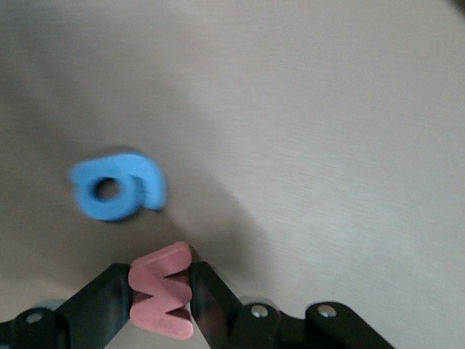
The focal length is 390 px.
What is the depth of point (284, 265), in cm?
16.0
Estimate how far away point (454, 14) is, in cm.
15.5
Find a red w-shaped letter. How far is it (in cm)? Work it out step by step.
Position in the image: (162, 295)
Opposite edges: (159, 250), (160, 333)
Size in the image = sqrt((160 - 159)**2 + (333 - 250)**2) = 83 px
Physical size ~ 3.0 cm
Depth = focal length * physical size / size in the image = 390 * 3.0 / 83 = 14.1 cm
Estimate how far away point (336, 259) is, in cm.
16.1
